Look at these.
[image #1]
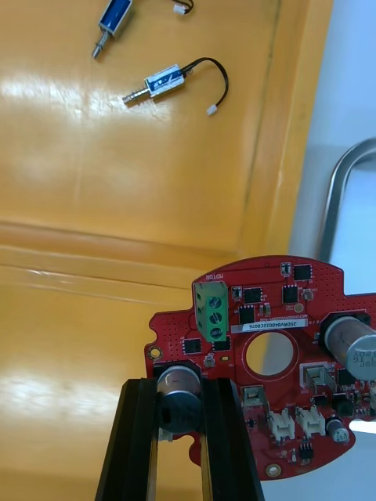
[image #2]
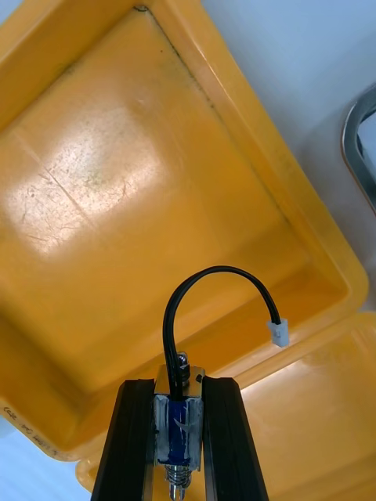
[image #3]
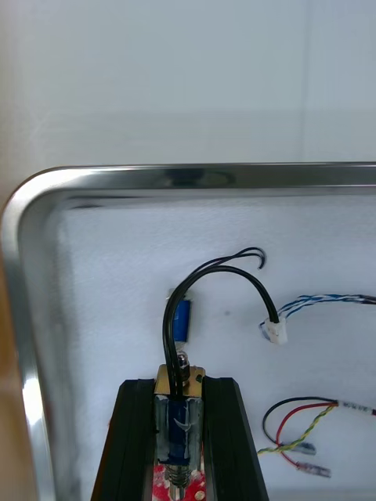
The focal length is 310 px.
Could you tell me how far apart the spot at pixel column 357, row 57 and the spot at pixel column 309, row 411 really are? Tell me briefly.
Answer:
Around 22.3 centimetres, point to point.
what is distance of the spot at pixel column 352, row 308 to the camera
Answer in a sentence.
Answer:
It's 19.4 centimetres away.
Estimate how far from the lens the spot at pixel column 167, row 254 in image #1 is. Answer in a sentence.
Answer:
The spot at pixel column 167, row 254 in image #1 sits about 25.6 centimetres away.
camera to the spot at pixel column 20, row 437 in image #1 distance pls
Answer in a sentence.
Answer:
The spot at pixel column 20, row 437 in image #1 sits about 31.6 centimetres away.
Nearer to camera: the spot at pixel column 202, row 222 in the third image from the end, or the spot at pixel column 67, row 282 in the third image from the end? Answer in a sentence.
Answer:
I'd say the spot at pixel column 67, row 282 in the third image from the end.
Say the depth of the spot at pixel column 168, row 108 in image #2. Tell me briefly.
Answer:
26.0 centimetres or so.
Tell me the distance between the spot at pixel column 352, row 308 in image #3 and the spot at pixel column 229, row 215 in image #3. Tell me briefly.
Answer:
roughly 10.0 centimetres
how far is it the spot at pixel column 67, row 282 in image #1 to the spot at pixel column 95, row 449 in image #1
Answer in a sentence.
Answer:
I get 21.0 centimetres.
